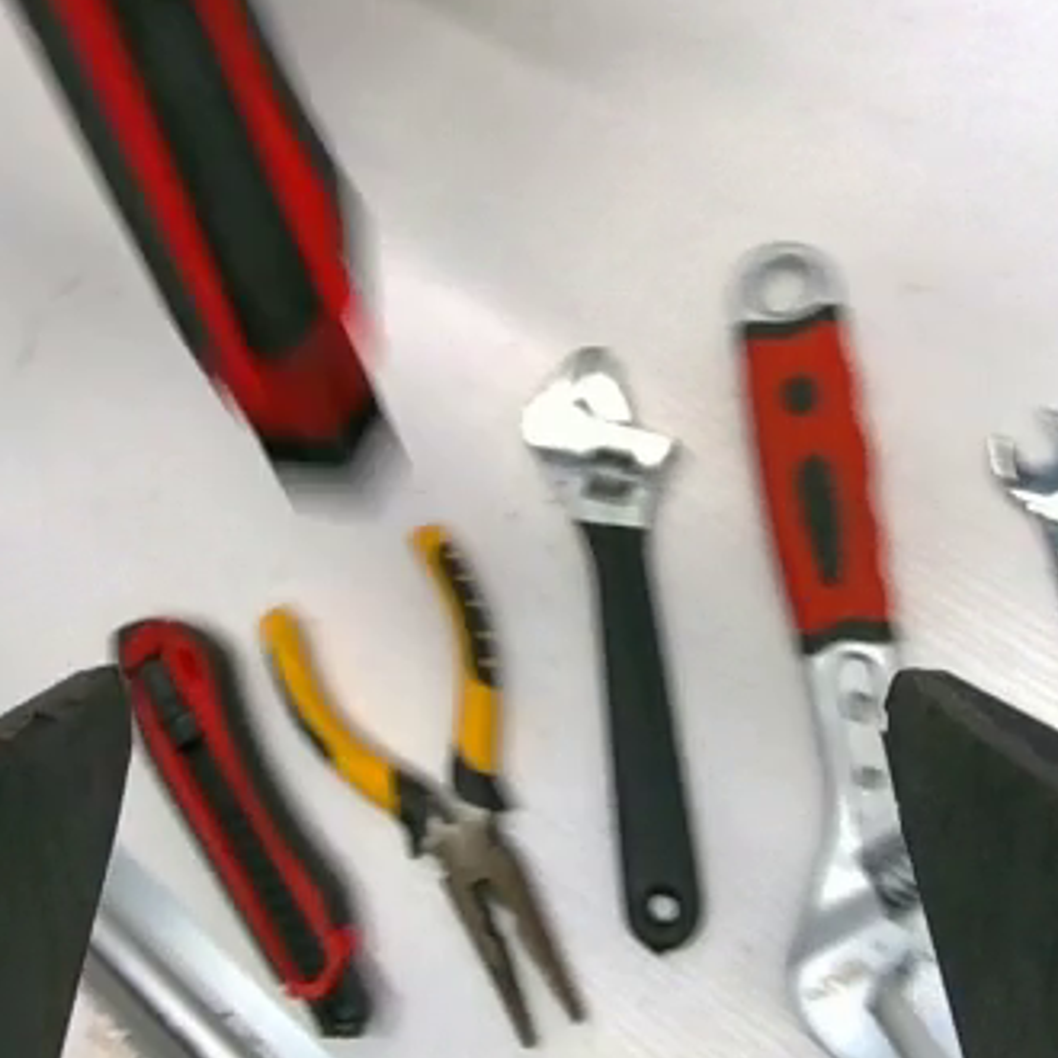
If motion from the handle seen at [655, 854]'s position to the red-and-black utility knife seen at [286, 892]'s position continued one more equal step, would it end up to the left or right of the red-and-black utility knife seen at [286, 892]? Left
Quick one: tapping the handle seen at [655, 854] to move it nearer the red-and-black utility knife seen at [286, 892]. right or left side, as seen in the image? Right
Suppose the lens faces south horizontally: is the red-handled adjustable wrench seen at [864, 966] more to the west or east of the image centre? West
